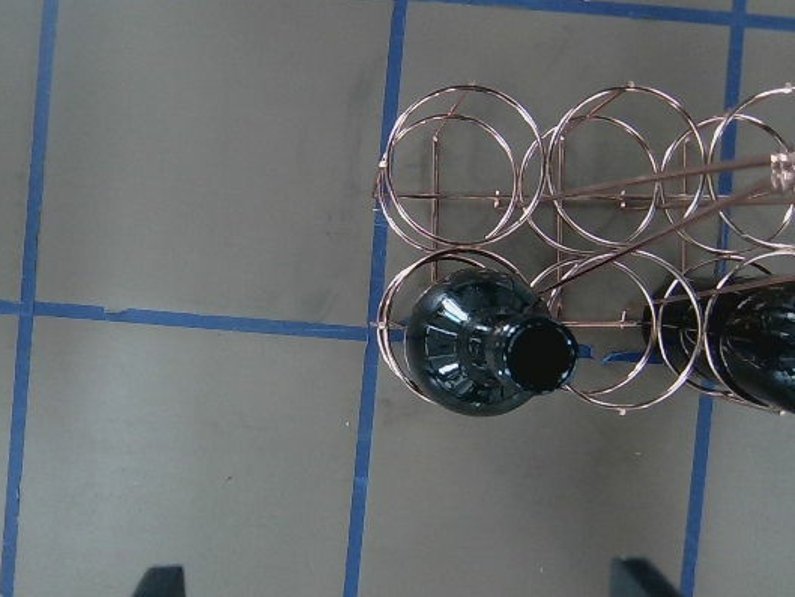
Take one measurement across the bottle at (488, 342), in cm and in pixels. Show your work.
Real span ≈ 6.8 cm
Endpoints: (432, 397), (535, 297)
Span in pixels = √((535 − 432)² + (397 − 297)²) = 144 px
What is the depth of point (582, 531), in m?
0.49
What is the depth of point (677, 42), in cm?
48.4
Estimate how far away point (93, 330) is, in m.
0.49
